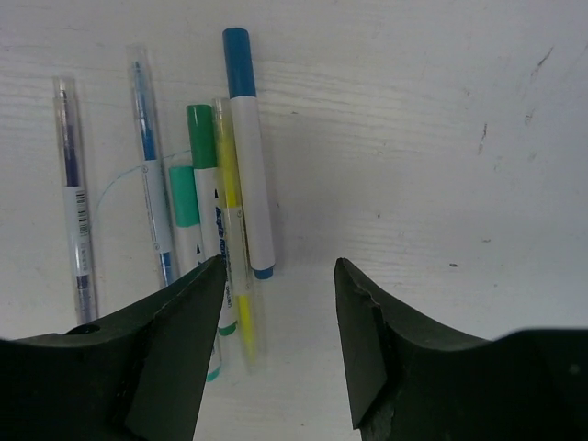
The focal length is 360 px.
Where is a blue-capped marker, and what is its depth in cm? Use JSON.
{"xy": [235, 37], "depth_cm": 16.5}
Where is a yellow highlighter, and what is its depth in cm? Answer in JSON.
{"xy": [230, 186], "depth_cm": 18.3}
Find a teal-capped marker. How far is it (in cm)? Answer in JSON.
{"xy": [188, 233], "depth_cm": 18.8}
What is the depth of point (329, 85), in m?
0.17
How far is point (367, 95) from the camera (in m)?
0.18
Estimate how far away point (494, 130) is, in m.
0.18
